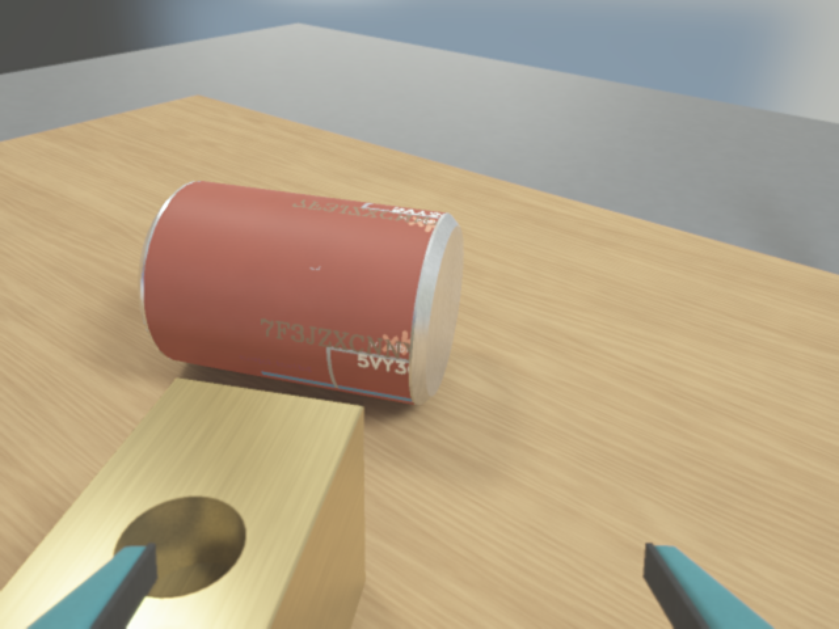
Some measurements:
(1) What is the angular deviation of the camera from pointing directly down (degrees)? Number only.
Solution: 58
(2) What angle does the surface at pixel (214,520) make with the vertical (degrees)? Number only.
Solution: 0
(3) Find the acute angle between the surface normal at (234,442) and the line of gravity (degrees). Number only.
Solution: 0
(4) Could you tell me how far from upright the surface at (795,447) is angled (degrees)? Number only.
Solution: 90
